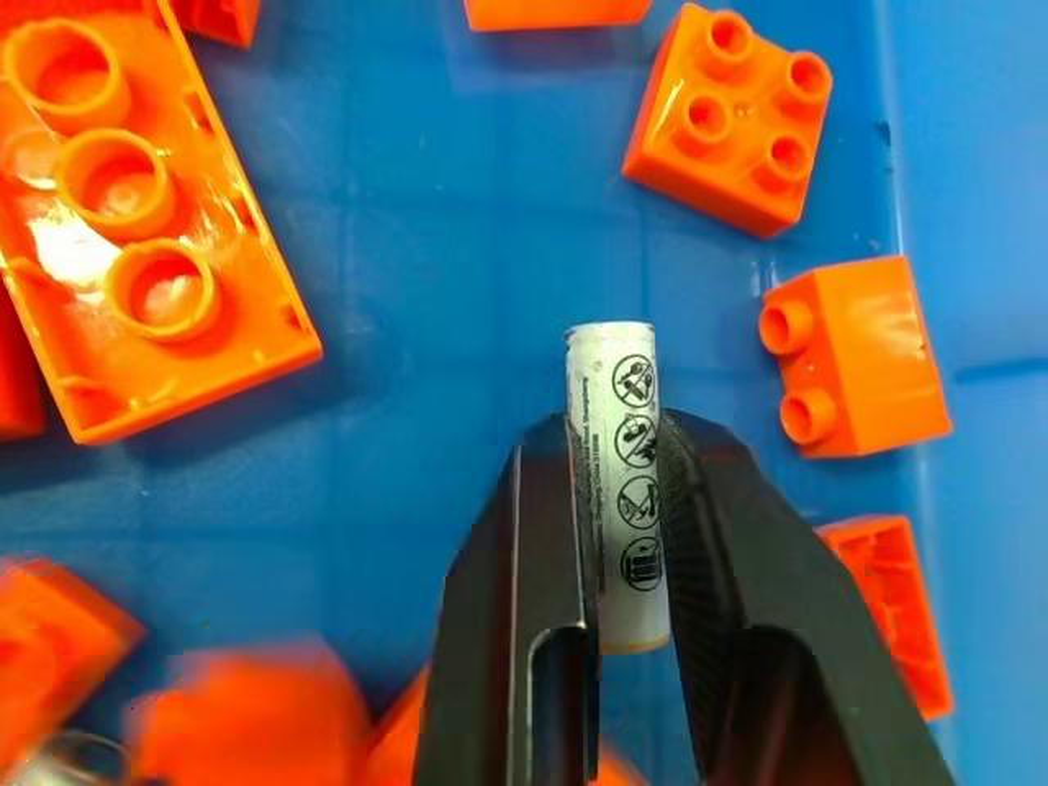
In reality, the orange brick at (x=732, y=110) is 3.4 centimeters wide.
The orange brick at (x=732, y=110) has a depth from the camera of 11.8 centimeters.
